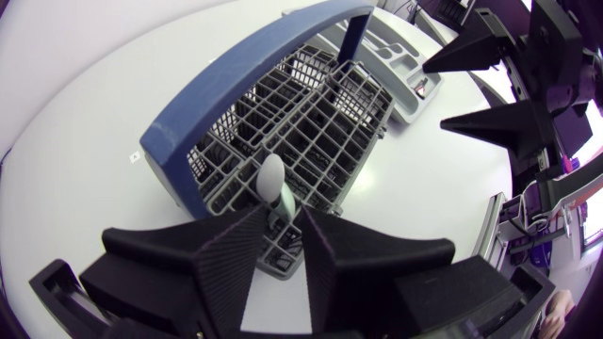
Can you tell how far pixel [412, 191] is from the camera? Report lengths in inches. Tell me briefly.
That's 12.0 inches.
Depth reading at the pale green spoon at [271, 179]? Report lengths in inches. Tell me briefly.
4.8 inches.
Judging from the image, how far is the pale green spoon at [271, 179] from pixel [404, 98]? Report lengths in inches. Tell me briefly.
roughly 15.1 inches
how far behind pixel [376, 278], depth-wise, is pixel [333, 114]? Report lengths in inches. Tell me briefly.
Close to 6.1 inches.
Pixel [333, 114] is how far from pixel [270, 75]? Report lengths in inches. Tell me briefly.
They're about 2.8 inches apart.
